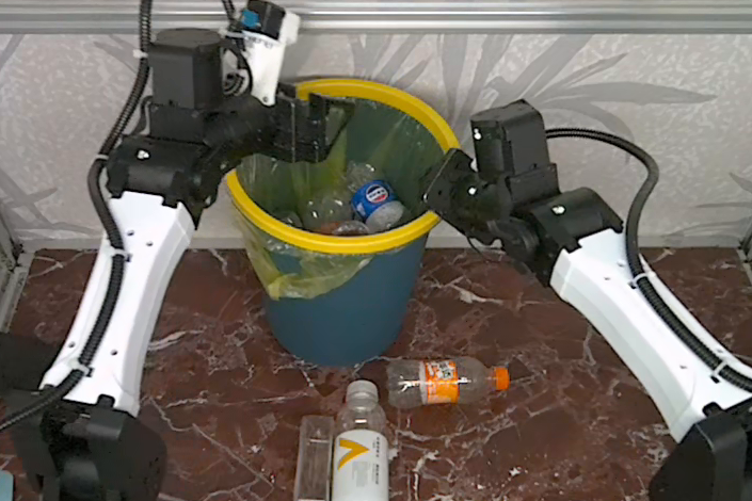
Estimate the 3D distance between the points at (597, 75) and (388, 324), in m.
0.447
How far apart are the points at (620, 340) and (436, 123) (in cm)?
42.1
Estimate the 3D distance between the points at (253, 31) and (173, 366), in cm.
51.6
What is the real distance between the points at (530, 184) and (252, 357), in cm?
52.8
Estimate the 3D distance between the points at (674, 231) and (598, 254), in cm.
72.7
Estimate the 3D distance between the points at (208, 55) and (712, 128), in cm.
79.0
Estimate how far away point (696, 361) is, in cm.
58.3
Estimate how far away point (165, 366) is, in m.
1.096
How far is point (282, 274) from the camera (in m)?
0.931
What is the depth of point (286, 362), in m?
1.102
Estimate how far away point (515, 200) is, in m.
0.709
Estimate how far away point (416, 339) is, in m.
1.125
